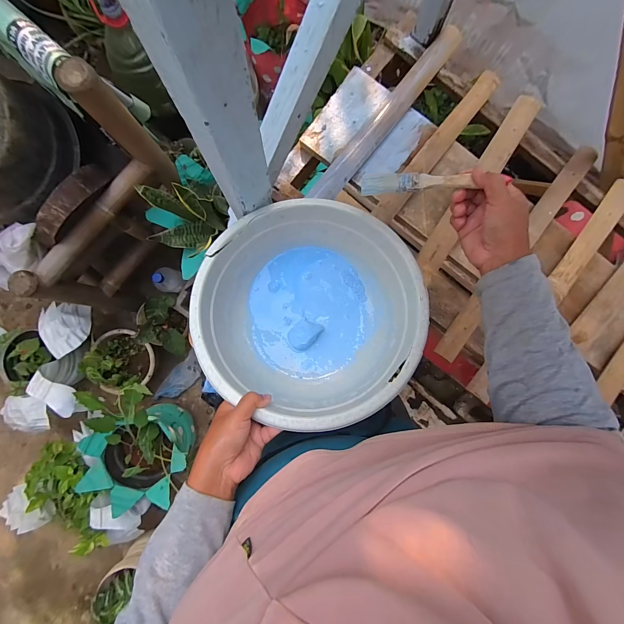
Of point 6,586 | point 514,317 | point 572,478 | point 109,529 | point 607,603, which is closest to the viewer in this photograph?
point 607,603

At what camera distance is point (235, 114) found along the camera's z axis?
259 millimetres

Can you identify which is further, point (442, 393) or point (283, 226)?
point (442, 393)

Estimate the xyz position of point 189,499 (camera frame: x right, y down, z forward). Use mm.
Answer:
(-119, 181, 281)

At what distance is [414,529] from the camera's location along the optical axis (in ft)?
0.619

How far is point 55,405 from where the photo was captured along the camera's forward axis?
972mm

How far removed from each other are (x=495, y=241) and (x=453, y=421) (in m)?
1.121

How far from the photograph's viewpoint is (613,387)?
1.715 feet

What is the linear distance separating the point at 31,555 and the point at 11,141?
1.616m

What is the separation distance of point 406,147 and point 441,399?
1062mm

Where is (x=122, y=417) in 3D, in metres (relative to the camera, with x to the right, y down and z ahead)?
(-0.577, 0.321, 0.887)

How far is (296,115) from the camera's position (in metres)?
0.431

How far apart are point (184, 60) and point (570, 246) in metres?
0.651

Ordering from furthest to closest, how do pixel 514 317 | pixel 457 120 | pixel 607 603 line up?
pixel 457 120
pixel 514 317
pixel 607 603

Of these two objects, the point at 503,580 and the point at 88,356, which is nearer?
the point at 503,580

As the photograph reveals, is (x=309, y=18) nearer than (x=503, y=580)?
No

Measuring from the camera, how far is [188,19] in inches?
6.76

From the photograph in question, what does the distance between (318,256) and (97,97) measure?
559 mm

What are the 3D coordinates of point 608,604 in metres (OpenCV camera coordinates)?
(0.138, 0.137, 0.138)

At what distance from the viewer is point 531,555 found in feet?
0.531

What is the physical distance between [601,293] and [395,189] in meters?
0.456

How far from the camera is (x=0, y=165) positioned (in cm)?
68.4

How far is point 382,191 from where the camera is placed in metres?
0.377
